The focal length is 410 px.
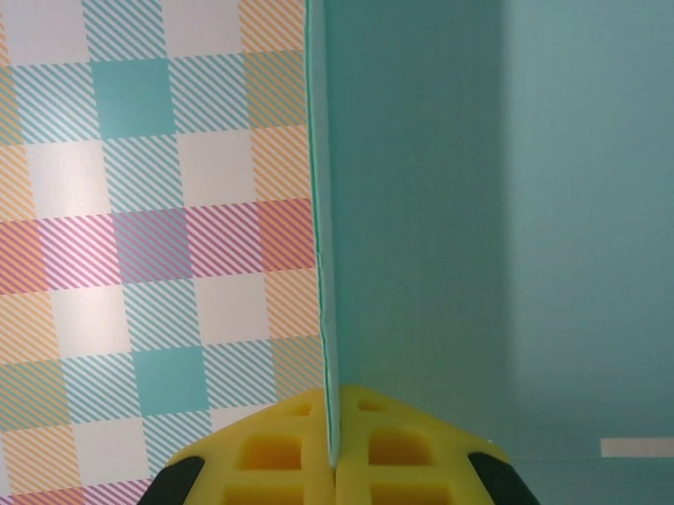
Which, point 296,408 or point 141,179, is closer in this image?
point 296,408

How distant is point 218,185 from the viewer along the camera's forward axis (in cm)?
50.3

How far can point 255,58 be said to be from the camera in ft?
1.599

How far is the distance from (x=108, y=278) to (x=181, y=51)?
288 mm

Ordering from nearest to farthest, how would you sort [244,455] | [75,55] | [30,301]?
[244,455], [75,55], [30,301]

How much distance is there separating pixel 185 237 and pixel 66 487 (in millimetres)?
373

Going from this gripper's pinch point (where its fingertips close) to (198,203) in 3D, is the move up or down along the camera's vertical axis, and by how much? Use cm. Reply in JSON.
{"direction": "up", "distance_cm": 9.7}

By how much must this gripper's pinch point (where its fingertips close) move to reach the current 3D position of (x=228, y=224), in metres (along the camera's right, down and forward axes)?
(-0.128, -0.071, 0.417)

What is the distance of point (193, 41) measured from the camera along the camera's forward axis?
1.580 ft

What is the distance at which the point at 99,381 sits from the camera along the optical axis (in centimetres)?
52.5

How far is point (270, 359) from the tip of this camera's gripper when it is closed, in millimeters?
460

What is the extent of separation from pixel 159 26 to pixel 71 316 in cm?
36.7

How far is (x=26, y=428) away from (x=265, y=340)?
329 millimetres

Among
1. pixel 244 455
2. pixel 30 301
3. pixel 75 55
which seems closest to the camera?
pixel 244 455

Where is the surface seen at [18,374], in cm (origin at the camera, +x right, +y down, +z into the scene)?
(-39.5, 15.2, 51.7)

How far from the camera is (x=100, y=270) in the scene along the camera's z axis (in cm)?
50.7

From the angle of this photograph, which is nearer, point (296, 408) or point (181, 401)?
point (296, 408)

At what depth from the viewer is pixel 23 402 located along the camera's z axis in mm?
522

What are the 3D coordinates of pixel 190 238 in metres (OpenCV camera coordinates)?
(-0.174, -0.019, 0.509)

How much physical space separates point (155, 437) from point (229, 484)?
1.852 ft

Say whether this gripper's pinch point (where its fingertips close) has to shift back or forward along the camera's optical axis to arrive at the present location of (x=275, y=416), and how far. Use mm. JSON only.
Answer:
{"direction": "back", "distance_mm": 17}

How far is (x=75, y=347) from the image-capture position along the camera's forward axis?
1.698ft

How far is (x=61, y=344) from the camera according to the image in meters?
0.516

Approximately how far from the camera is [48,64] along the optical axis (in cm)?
47.5

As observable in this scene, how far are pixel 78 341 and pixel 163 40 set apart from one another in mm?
383

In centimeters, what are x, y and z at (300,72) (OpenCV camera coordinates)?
(-3.6, -21.7, 49.2)
